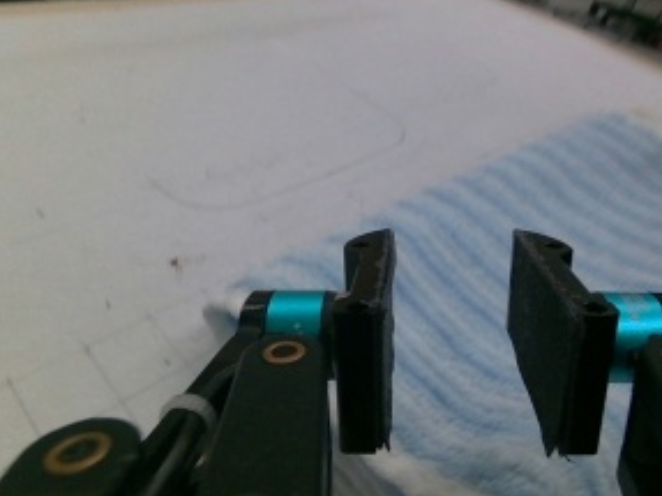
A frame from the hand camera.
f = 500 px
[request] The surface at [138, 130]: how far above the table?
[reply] about 0 millimetres
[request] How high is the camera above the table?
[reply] about 142 millimetres
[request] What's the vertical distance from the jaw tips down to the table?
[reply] about 64 millimetres
